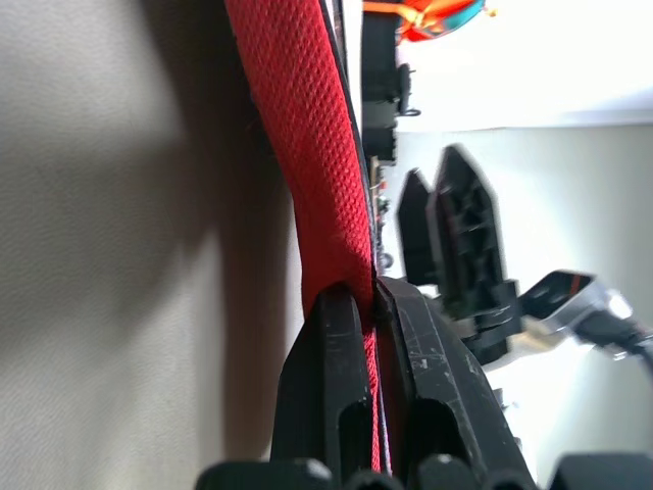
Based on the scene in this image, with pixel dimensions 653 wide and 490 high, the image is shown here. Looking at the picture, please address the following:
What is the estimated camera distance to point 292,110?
0.253 ft

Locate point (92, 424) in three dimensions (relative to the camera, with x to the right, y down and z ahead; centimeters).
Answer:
(-4.5, 3.4, 7.6)

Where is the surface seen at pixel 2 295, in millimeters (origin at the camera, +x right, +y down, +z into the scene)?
(-47, 7, 57)

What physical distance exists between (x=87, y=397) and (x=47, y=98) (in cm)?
5.3

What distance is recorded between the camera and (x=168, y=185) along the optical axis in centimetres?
8.9

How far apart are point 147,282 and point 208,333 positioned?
3.2cm

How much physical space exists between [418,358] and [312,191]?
39mm

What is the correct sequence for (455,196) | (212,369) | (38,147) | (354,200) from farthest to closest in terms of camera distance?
(455,196) > (212,369) > (354,200) > (38,147)

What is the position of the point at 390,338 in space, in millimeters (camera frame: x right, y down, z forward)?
(12, 17, 74)

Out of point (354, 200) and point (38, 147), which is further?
point (354, 200)

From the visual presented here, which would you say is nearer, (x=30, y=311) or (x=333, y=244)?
(x=30, y=311)

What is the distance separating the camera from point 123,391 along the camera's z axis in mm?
83

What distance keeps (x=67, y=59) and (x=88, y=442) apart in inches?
2.70

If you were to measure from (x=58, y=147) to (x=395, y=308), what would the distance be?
0.212ft

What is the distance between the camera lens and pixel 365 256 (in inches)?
3.45

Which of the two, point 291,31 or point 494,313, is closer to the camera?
point 291,31

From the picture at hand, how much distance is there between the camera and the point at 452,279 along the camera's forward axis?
0.172 metres

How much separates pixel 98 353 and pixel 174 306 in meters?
0.023

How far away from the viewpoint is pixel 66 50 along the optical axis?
0.064 m

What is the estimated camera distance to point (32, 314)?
2.42 inches

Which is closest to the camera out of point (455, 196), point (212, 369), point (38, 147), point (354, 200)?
point (38, 147)

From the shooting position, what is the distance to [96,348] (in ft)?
0.245

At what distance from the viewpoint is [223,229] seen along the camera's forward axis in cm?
11.5
